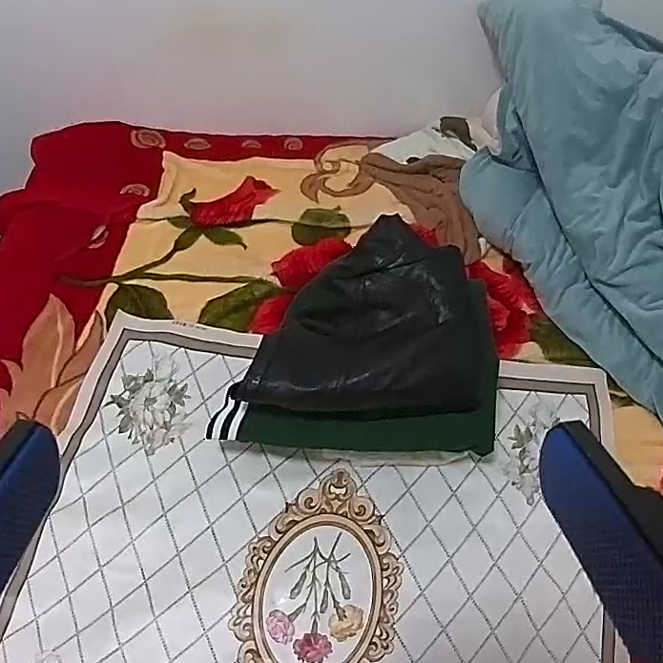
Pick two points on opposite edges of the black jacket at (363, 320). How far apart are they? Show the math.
Real span ~ 25.4 cm
Edges: (356, 415), (370, 228)
Span in pixels = sqrt((370 - 356)**2 + (415 - 228)**2) = 188 px
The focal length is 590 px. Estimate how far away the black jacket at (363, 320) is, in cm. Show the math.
Depth = focal length * real span / span in pixels = 590 * 25.4 / 188 = 79.7 cm
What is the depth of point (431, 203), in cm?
121.0
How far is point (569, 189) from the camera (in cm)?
97.9
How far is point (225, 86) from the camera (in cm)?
139.5
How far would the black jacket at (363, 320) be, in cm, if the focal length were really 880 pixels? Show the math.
Depth = focal length * real span / span in pixels = 880 * 25.4 / 188 = 118.9 cm
